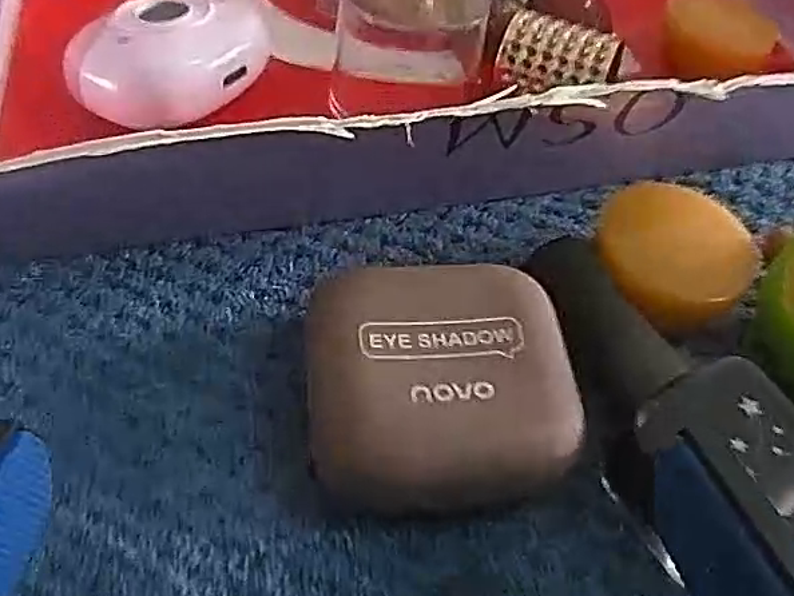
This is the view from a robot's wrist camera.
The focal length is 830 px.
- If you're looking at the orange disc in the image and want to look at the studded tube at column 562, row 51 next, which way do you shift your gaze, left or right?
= left
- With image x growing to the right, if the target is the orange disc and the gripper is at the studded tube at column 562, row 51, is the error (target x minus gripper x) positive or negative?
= positive
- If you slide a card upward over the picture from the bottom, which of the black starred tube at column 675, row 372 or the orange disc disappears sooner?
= the black starred tube
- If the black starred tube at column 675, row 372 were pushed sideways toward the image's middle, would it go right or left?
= left
